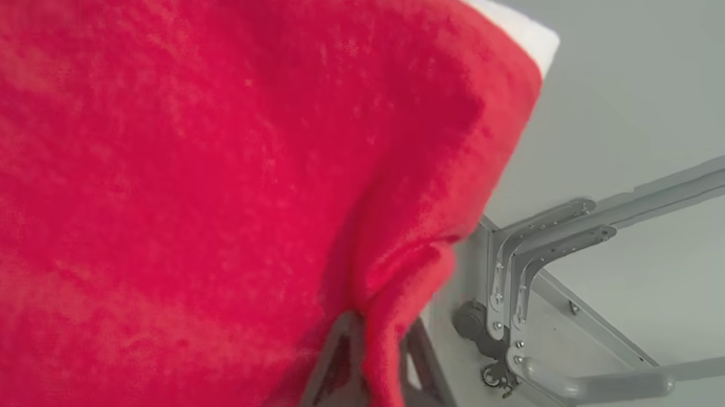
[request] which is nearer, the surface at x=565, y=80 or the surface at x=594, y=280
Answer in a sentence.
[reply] Comparing the surface at x=565, y=80 with the surface at x=594, y=280, the nearer to the camera is the surface at x=565, y=80.
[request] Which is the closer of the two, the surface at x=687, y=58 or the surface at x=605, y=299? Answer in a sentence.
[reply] Out of the surface at x=687, y=58 and the surface at x=605, y=299, closest to the camera is the surface at x=687, y=58.
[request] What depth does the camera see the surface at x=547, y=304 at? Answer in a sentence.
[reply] The range from the camera to the surface at x=547, y=304 is 102.6cm.
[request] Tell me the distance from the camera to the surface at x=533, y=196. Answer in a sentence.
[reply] Looking through the camera, the surface at x=533, y=196 is about 84.0cm away.
